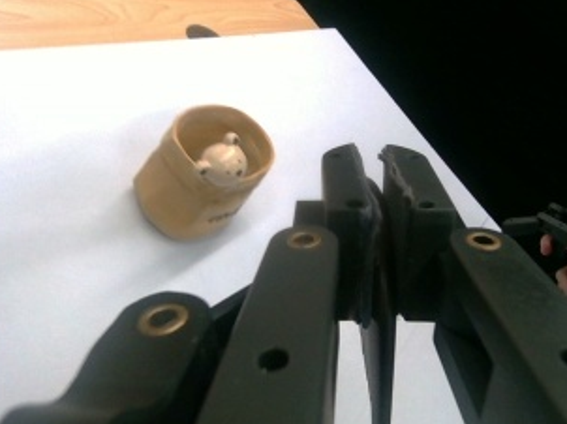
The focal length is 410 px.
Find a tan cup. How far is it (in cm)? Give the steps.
Pixel: (190, 207)
Edges: (158, 226), (244, 115)
Apparent size = √((244 - 158)² + (226 - 115)²) = 140 px
True size ≈ 10.4 cm
Depth = focal length × true size / apparent size = 410 × 10.4 / 140 = 30.5 cm
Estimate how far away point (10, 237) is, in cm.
24.5
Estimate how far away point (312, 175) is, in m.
0.445
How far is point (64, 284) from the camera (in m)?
0.250
